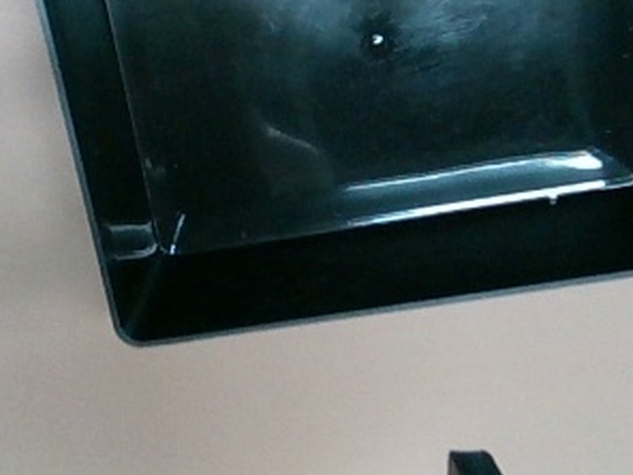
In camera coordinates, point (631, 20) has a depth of 18.6 inches.
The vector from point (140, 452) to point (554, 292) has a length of 11.5 inches.
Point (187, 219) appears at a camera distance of 19.9 inches.
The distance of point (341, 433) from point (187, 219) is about 7.1 inches.
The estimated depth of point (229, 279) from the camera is 18.7 inches.
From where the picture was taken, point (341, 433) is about 22.2 inches away.
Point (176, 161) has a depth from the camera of 19.4 inches.
